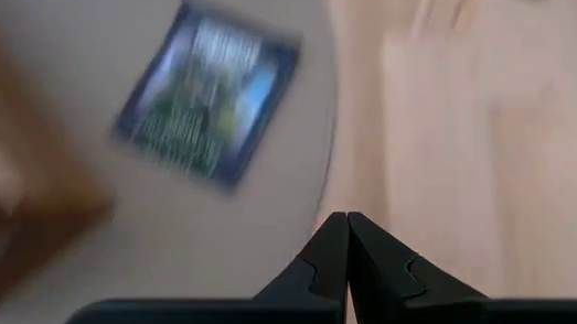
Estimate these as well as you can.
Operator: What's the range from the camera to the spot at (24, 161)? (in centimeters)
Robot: 14.1
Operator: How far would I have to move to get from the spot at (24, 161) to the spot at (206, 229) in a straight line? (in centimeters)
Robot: 7.2
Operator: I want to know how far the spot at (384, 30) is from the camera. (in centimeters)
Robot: 16.8
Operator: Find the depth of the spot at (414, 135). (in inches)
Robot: 6.2
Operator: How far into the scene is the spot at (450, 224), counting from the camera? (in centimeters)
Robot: 14.7
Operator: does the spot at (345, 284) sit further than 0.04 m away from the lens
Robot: Yes
